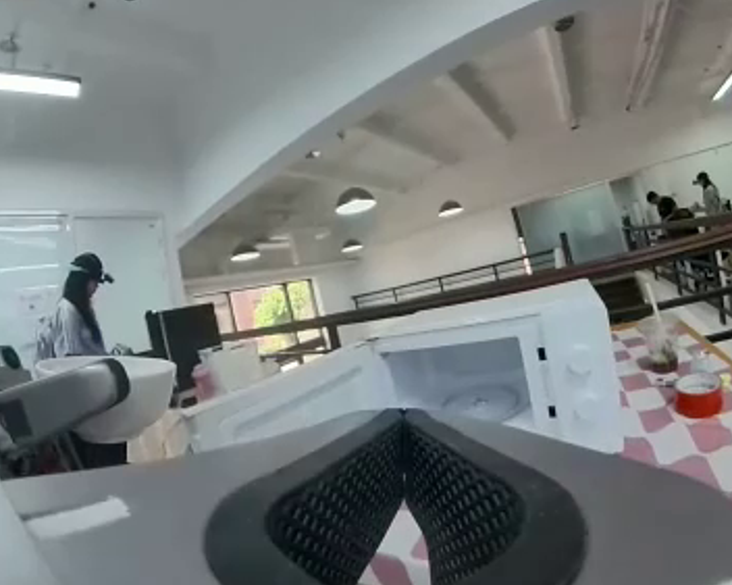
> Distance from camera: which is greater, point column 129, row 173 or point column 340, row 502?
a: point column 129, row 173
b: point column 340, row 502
a
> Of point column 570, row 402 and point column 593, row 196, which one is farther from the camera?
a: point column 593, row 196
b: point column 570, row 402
a
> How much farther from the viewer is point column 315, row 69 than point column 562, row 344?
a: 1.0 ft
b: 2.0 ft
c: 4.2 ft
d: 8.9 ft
c
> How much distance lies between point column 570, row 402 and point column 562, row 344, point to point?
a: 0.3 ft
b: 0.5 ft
a
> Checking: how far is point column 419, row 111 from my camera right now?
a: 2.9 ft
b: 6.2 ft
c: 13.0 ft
c
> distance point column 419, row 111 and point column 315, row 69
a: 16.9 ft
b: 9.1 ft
b
